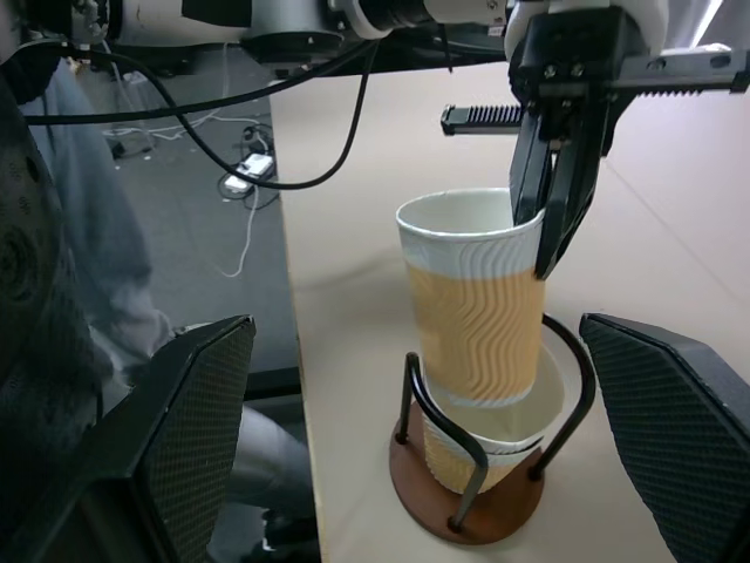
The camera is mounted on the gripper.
- the cup near x=477, y=293 real width: 56mm
- est. length of the cup near x=477, y=293: 105mm
- the holder z-depth: 292mm
